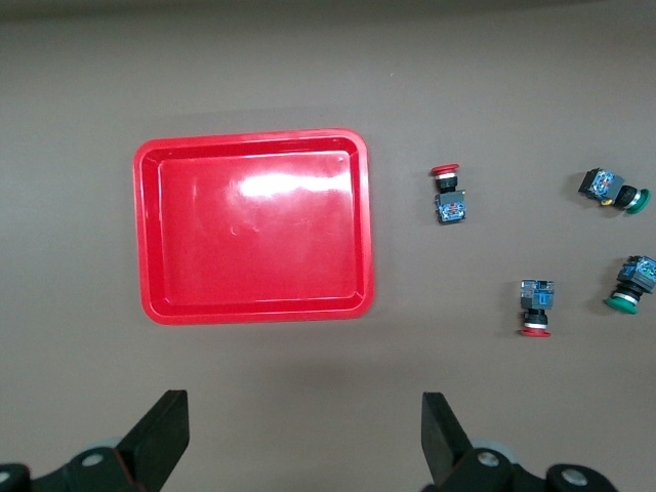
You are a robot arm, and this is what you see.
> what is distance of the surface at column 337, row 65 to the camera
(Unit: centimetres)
Around 56.6 centimetres
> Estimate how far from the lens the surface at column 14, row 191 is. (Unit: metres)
Around 0.590 metres
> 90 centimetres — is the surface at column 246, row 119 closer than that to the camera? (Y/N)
Y
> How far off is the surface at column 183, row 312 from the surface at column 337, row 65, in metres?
Around 0.418 metres
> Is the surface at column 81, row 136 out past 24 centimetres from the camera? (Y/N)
Y
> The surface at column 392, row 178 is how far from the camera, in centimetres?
Around 57.1 centimetres
